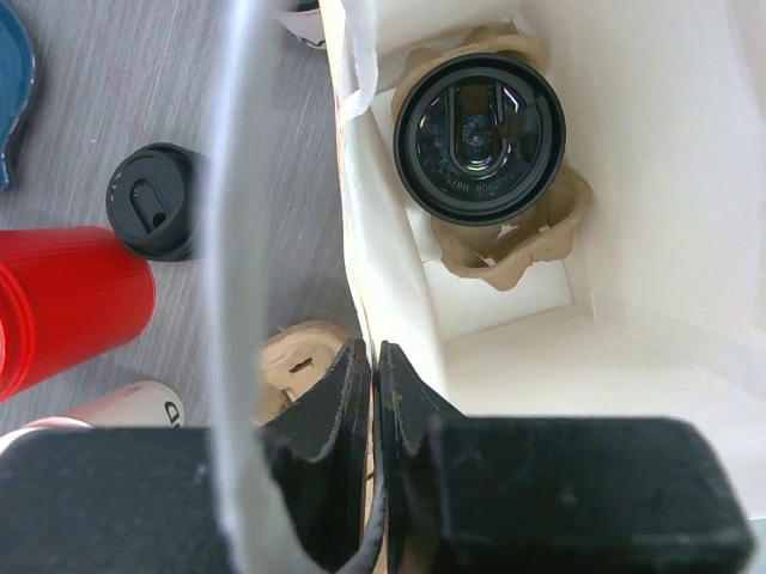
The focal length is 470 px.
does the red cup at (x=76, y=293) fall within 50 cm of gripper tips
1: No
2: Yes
2
